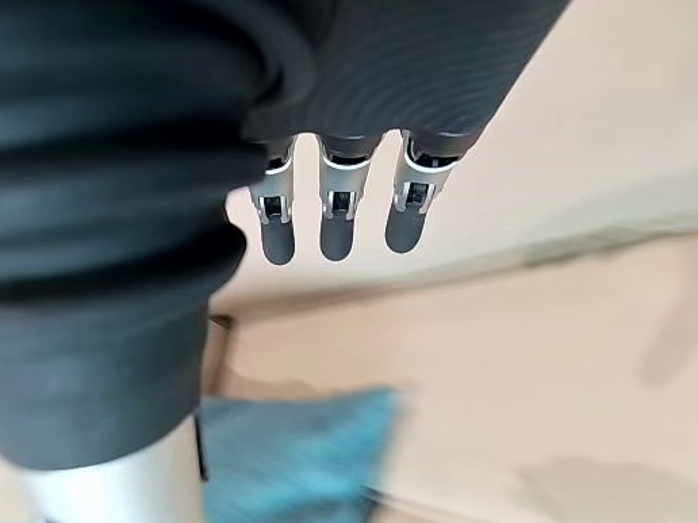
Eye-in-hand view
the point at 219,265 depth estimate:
59 mm.
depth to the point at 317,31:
51 mm.
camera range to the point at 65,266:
47 mm.
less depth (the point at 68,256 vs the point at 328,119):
The point at 68,256.
